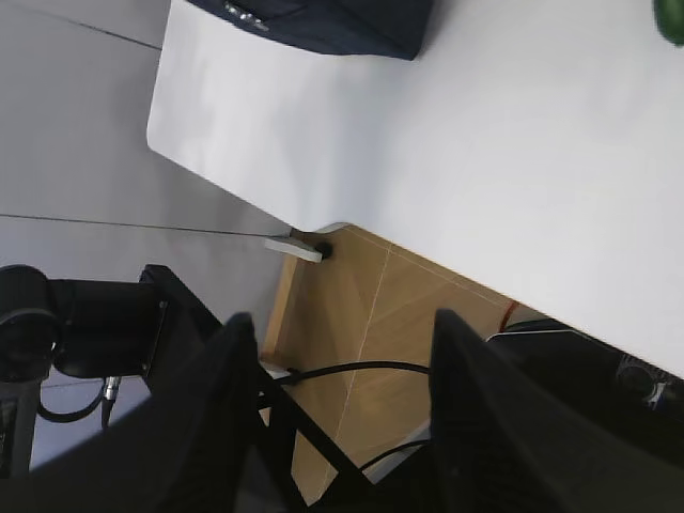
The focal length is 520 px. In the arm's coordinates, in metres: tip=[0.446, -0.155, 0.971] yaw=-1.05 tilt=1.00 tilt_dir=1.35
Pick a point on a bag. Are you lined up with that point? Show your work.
Bag: at (333, 27)
Where the gripper would land if it went straight down: (640, 337)
Gap right in the image ≈ -0.142 m
Gap up in the image ≈ 0.199 m
Image right, in the arm's axes = (cos(yaw), sin(yaw)) = (cos(-1.05), sin(-1.05)) = (0.498, -0.867)
Image up, in the arm's axes = (-sin(yaw), cos(yaw)) = (0.867, 0.498)
Move = gap right × image right + gap up × image up = -0.142 × (0.498, -0.867) + 0.199 × (0.867, 0.498) = (0.102, 0.222) m
Goal = tip + move = (0.446, -0.155) + (0.102, 0.222) = (0.548, 0.067) m
Length of the move = √(0.102² + 0.222²) = 0.244 m
Lined up (within 0.02 m)? 0.244 ≥ 0.02, so no
